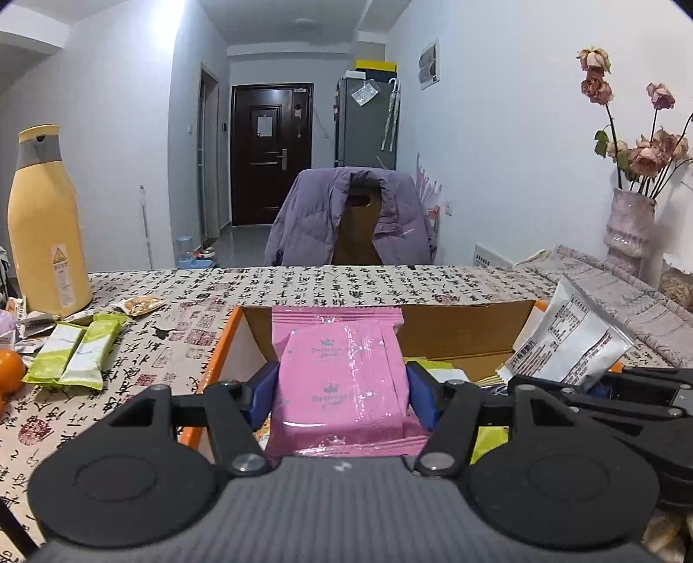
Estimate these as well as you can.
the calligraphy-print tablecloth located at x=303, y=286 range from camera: 52.3 centimeters
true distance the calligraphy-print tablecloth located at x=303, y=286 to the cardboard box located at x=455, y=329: 27.4 centimeters
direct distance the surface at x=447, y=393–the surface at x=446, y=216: 191.4 centimeters
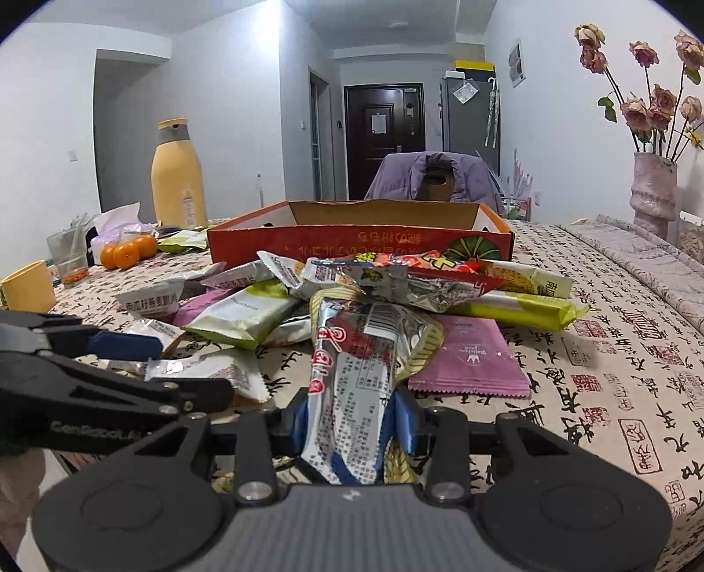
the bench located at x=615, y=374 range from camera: 18.1 centimeters
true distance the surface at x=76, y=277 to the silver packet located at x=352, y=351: 60.5 centimeters
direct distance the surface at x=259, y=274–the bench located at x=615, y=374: 29.5 centimeters
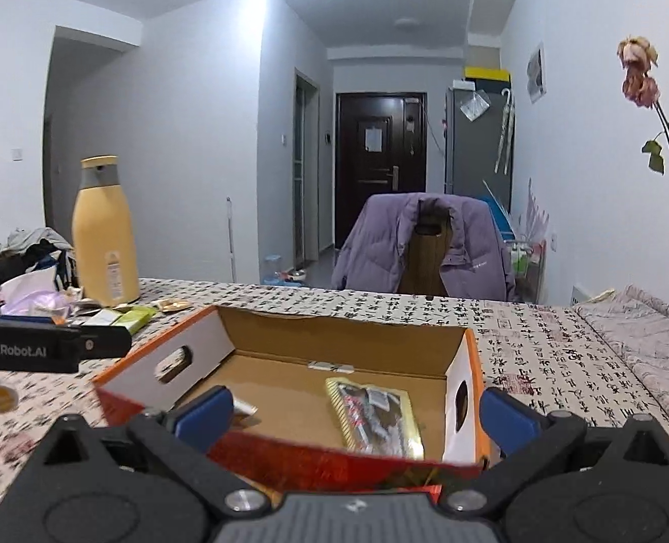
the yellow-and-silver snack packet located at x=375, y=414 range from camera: 32.5 centimeters
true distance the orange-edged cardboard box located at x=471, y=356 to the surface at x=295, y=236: 359.6 centimeters
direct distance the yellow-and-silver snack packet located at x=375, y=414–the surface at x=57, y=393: 38.9 centimeters
